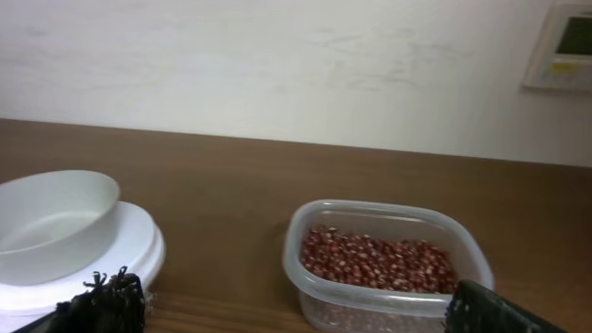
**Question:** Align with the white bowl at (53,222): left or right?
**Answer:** left

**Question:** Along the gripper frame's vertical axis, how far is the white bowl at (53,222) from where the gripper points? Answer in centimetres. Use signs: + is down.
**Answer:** 10.1

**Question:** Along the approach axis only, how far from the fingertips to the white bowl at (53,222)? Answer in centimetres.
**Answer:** 19.3

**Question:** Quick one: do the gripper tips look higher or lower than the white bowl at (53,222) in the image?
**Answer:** lower

